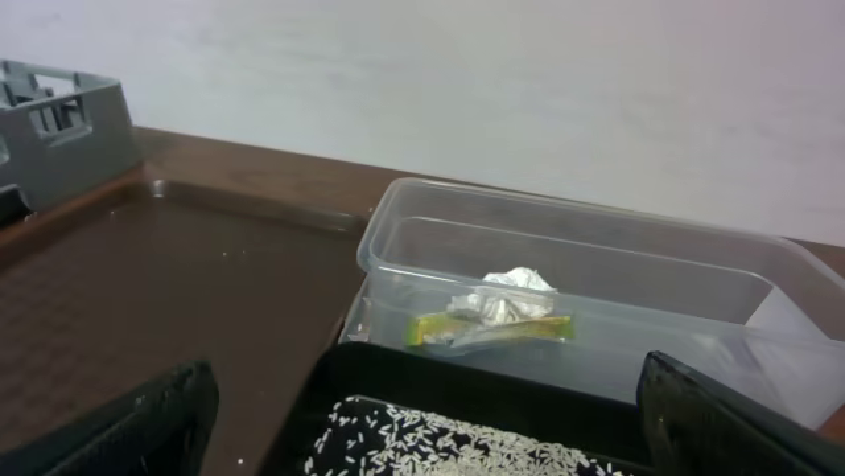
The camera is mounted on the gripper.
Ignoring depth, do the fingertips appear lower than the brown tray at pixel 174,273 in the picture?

Yes.

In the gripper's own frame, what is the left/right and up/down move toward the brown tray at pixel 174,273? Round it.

Go 21 centimeters left and 11 centimeters down.

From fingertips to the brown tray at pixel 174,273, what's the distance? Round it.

35 centimeters in a straight line.

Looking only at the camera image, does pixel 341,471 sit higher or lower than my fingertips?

In the camera image, pixel 341,471 appears lower than the fingertips.

